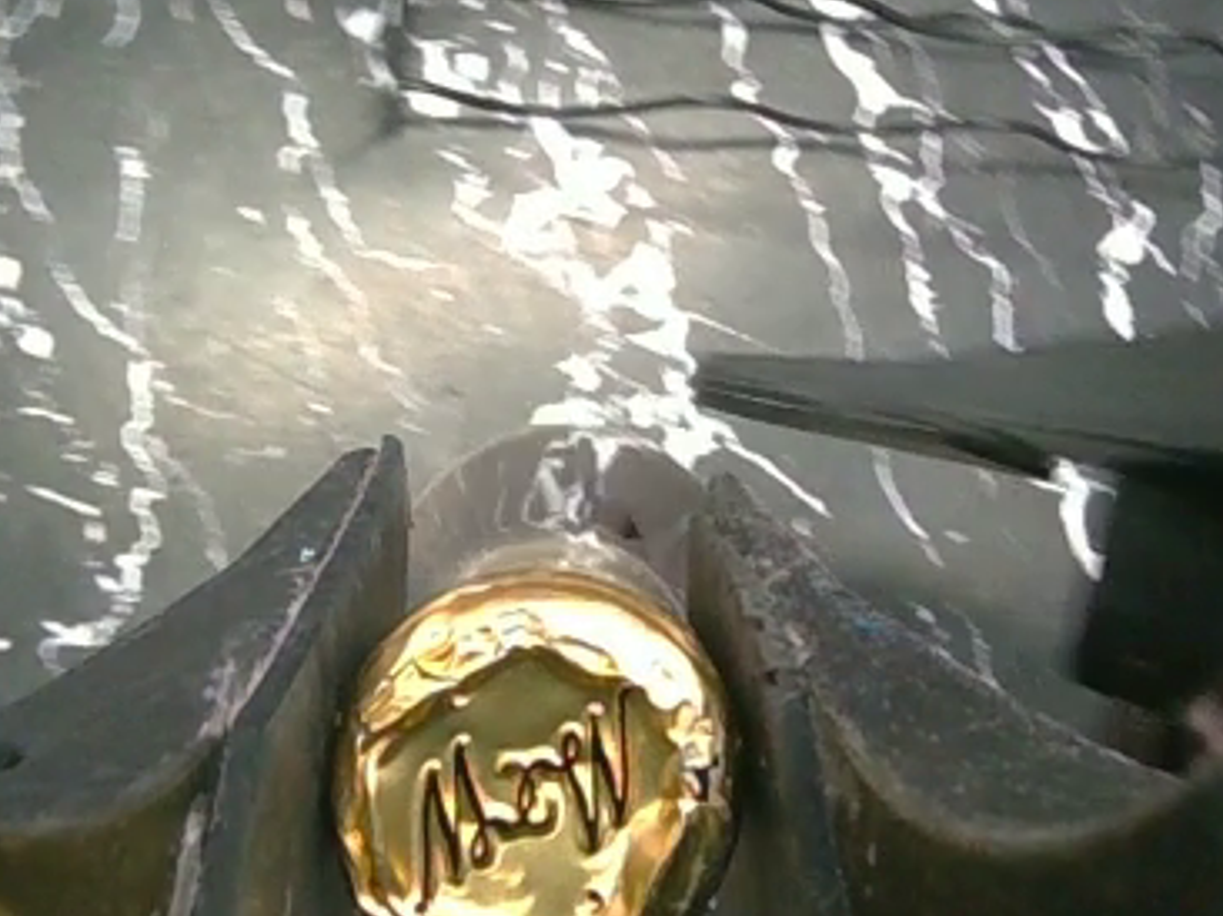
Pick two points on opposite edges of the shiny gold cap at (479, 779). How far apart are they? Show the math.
True size ≈ 2.8 cm
Edges: (334, 804), (729, 738)
Size in the image = √((729 - 334)² + (804 - 738)²) = 400 px
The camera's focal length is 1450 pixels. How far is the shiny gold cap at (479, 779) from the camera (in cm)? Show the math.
Distance = focal length × true size / size in the image = 1450 × 2.8 / 400 = 10.1 cm
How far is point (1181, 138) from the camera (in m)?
0.477
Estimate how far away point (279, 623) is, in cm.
9.7
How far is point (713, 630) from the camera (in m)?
0.123
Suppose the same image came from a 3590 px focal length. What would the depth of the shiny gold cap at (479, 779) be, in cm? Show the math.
Distance = focal length × true size / size in the image = 3590 × 2.8 / 400 = 25.1 cm
